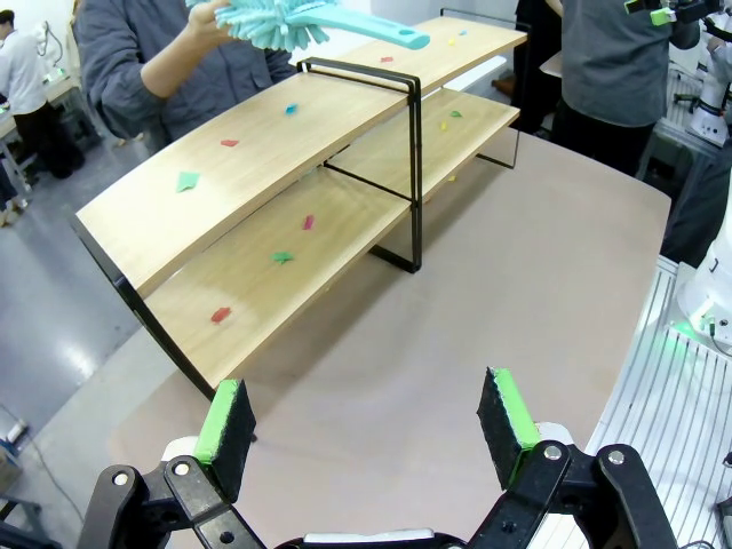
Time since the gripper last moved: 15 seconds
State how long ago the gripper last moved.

The gripper last moved 15 seconds ago.

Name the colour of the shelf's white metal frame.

Black

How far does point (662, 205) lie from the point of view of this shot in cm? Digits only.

81.2

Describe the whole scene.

A two-tier wooden shelf unit stands on a table, with small coloured scraps scattered over its boards. A person behind it holds a fluffy turquoise duster, and two gripper fingers with green pads reach in from the bottom. Other people and robotic equipment are visible in the background.

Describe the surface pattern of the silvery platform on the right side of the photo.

It has parallel grooves running along it.

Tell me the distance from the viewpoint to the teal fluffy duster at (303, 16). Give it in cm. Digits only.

35.2

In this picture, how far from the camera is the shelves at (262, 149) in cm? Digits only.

42.8

